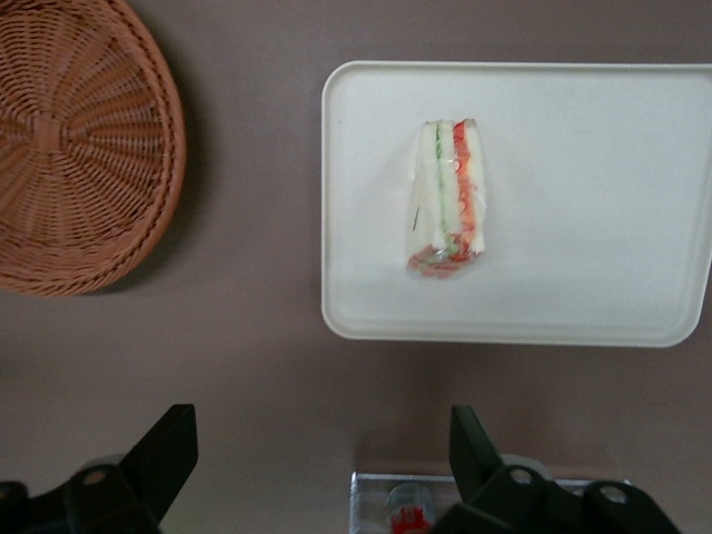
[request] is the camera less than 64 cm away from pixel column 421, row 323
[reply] yes
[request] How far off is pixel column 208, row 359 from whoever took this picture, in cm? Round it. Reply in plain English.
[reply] From the viewpoint of this photo, pixel column 208, row 359 is 47 cm away.
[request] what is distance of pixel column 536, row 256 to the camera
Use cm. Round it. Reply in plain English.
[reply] The estimated depth of pixel column 536, row 256 from the camera is 43 cm.
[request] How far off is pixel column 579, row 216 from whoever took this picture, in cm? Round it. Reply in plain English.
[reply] The estimated depth of pixel column 579, row 216 from the camera is 42 cm.
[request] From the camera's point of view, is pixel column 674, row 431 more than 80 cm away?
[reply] no
